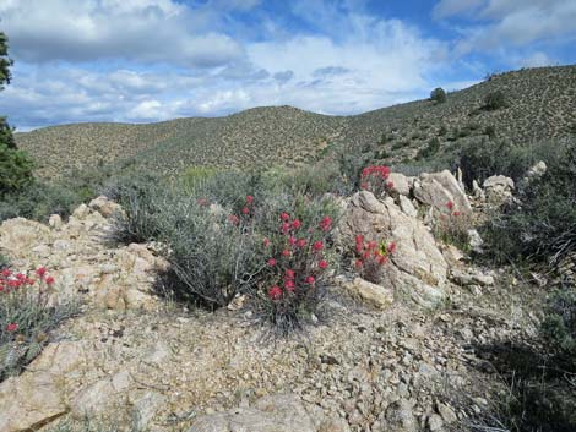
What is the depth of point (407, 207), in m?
5.250
